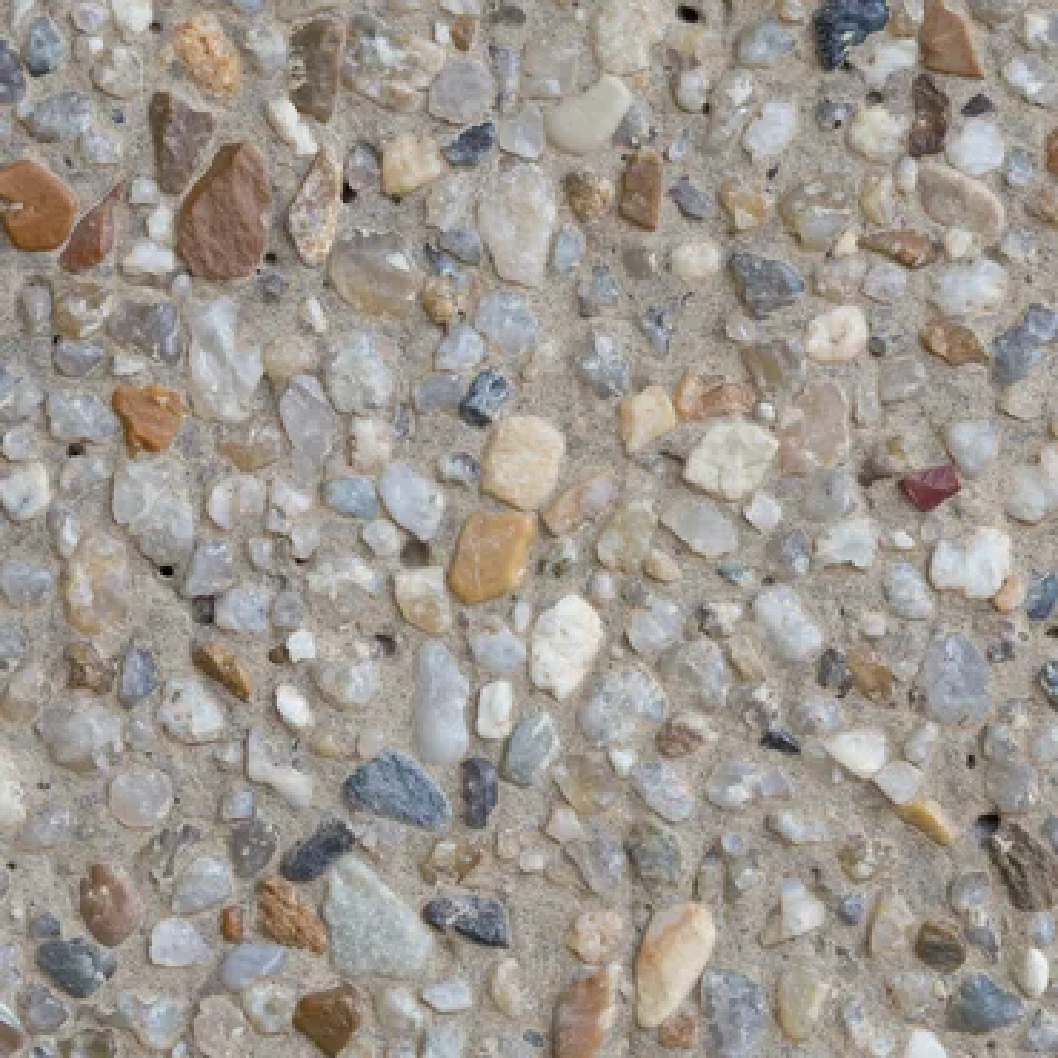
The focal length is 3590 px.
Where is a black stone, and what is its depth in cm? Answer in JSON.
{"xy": [398, 793], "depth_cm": 41.9}
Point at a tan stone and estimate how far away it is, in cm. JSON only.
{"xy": [227, 215], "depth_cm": 41.5}
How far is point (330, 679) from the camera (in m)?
0.42
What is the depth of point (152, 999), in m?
0.42
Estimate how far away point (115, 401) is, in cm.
41.6
